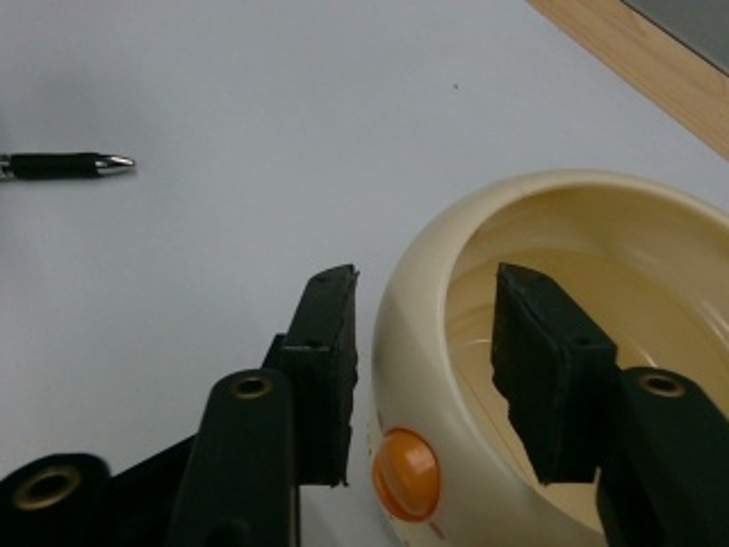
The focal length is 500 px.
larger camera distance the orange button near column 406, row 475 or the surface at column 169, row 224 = surface at column 169, row 224
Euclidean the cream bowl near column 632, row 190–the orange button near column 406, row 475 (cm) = 11
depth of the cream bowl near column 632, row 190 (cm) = 14
